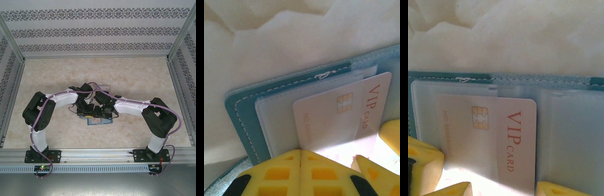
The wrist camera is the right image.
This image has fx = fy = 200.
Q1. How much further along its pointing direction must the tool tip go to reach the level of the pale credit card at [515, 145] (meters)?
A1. 0.009m

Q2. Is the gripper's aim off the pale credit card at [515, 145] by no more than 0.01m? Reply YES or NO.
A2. NO

